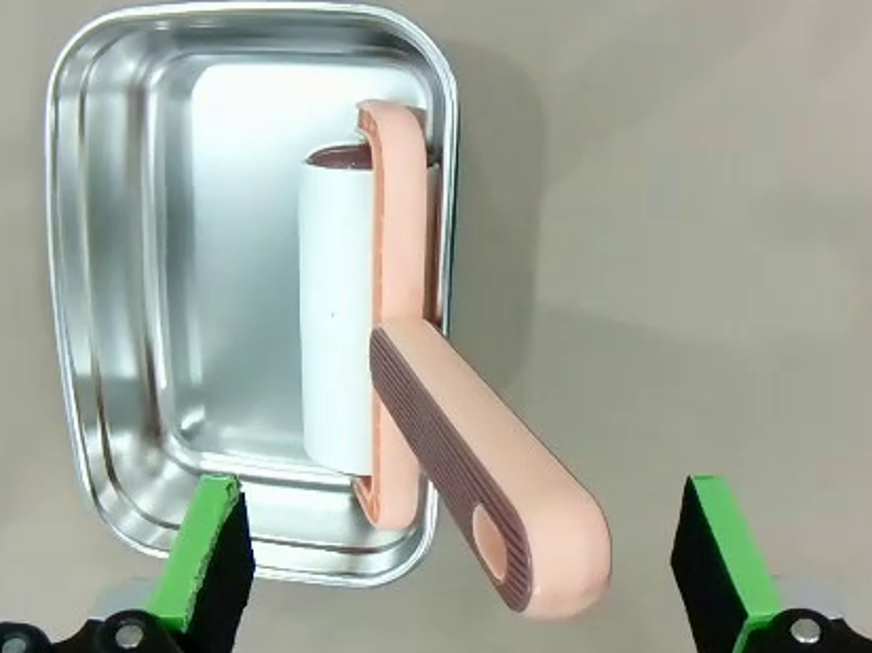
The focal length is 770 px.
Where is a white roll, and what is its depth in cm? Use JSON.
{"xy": [334, 191], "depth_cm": 22.0}
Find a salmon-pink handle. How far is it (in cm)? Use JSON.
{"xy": [535, 529], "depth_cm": 12.0}
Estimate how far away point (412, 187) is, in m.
0.205
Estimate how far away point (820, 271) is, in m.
0.264
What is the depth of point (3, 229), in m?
0.272
